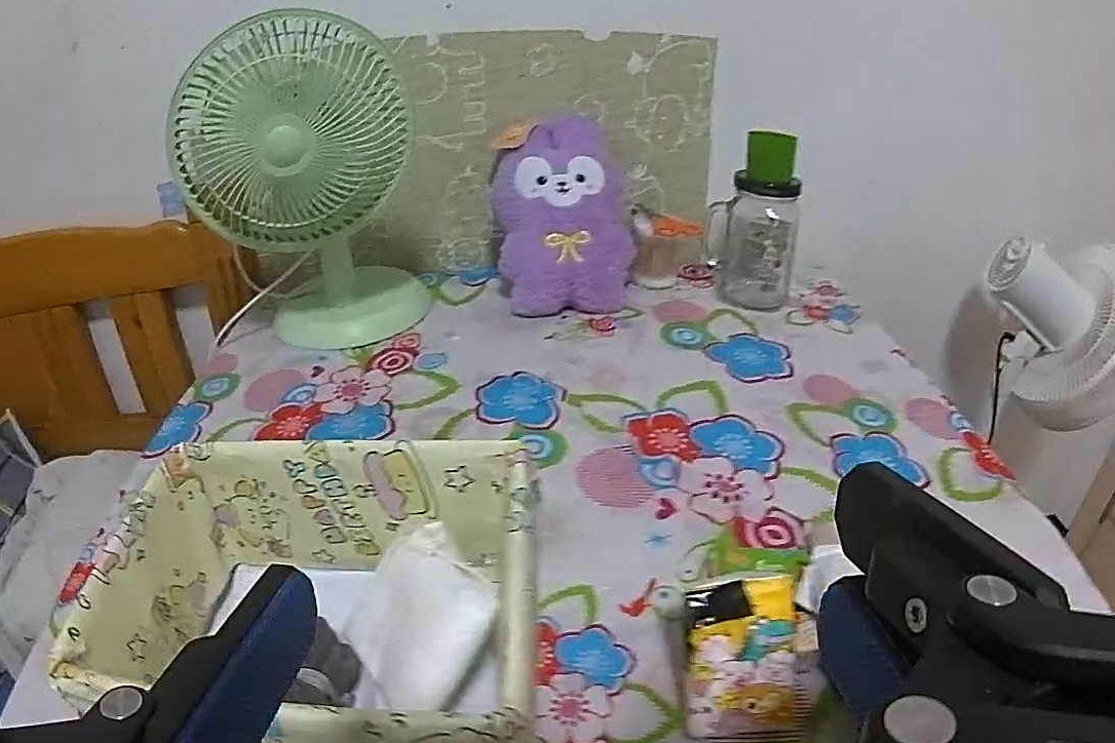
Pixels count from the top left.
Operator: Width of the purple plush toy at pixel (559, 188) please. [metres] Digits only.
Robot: 0.127
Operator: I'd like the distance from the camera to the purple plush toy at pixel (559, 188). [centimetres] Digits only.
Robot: 61.5
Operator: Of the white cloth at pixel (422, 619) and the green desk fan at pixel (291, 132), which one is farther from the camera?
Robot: green desk fan
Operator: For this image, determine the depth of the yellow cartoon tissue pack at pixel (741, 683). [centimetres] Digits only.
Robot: 25.7
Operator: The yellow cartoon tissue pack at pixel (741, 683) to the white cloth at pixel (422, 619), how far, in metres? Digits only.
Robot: 0.145
